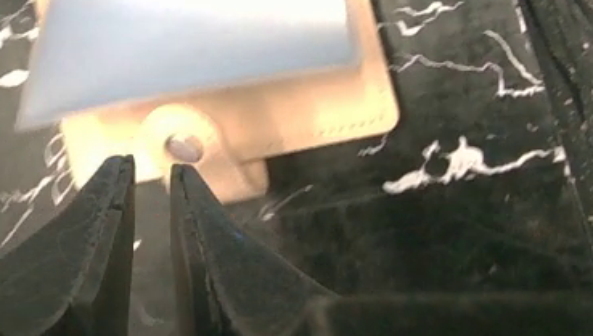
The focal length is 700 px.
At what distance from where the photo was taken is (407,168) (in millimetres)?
200

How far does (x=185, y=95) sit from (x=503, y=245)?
0.096 metres

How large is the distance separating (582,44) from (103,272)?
0.148m

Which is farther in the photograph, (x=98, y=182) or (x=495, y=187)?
(x=495, y=187)

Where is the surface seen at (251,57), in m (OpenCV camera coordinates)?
(-0.012, -0.030, 0.186)

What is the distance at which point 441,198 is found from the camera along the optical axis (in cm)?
19.9

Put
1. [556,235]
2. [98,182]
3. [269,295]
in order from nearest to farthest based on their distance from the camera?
[269,295], [98,182], [556,235]

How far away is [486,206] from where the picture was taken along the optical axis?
0.197 m

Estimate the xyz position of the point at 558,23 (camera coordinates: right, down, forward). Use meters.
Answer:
(0.066, -0.038, 0.190)

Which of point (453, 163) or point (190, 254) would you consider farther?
point (453, 163)

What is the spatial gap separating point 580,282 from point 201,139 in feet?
0.345

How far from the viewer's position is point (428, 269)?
203mm

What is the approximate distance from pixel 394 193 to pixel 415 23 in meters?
0.047

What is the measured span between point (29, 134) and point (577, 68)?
165 millimetres

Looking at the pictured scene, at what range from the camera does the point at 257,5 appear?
0.188 m

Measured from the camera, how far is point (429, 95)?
19.6 centimetres

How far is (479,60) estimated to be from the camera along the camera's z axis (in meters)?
0.192

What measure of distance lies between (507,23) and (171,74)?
8.9 centimetres

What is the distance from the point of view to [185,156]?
207mm

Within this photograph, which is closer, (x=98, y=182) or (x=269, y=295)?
(x=269, y=295)

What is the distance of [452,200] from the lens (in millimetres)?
199

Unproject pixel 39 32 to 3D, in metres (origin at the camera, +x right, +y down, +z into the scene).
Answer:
(-0.083, -0.043, 0.212)

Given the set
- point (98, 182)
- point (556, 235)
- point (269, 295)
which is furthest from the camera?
point (556, 235)
